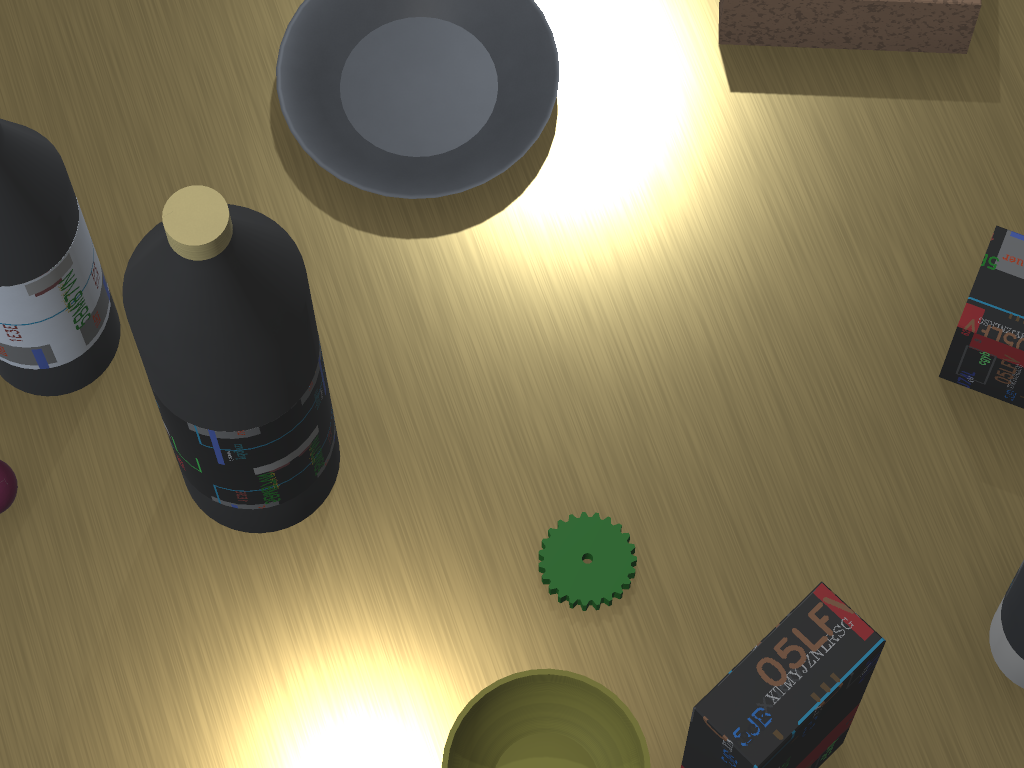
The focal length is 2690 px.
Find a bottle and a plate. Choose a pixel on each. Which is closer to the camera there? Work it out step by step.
Bottle: pixel (234, 361), depth: about 125.9 cm
Plate: pixel (417, 90), depth: about 157.4 cm
Compare the depths: 125.9 < 157.4
Closer: bottle
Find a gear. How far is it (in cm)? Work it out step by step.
Position in the image: (581, 575)
Edges: (541, 561), (636, 561)
Size in pixels = 636 - 541 = 95 px
Real size: about 5.2 cm
Distance = focal length * real size / size in pixels = 2690 * 5.2 / 95 = 147.2 cm
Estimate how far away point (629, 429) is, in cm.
149.8
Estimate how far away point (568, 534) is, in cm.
146.5
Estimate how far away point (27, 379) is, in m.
1.487
